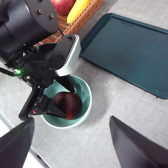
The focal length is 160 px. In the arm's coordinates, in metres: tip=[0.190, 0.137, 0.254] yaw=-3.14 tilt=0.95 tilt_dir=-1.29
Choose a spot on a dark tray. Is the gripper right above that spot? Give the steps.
Dark tray: at (131, 52)
Going straight down, the gripper lands at: (112, 155)
Gap right in the picture ≈ 0.076 m
Gap up in the picture ≈ 0.229 m
Picture right, in the arm's axes = (cos(yaw), sin(yaw)) = (cos(-3.14), sin(-3.14)) = (-1.000, -0.002)
Picture up, in the arm's axes = (-sin(yaw), cos(yaw)) = (0.002, -1.000)
Move = gap right * picture right + gap up * picture up = 0.076 * (-1.000, -0.002) + 0.229 * (0.002, -1.000) = (-0.076, -0.229) m
Target = tip + move = (0.190, 0.137) + (-0.076, -0.229) = (0.114, -0.092) m
Length of the move = sqrt((-0.076)^2 + (-0.229)^2) = 0.241 m
Lined up (within 0.02 m)? 0.241 >= 0.02, so no
